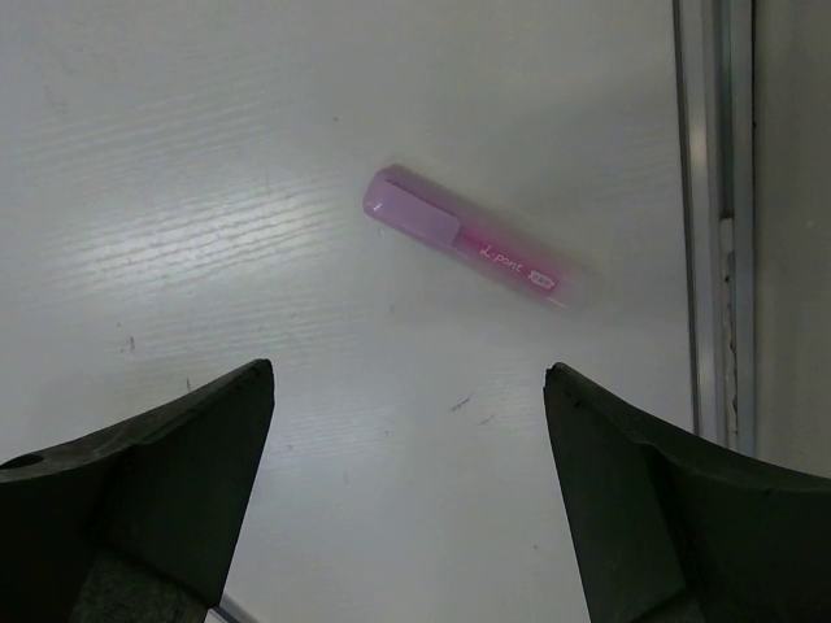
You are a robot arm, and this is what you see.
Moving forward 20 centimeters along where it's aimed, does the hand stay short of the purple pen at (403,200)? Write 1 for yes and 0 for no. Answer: 0
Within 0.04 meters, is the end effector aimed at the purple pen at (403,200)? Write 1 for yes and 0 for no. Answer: 1
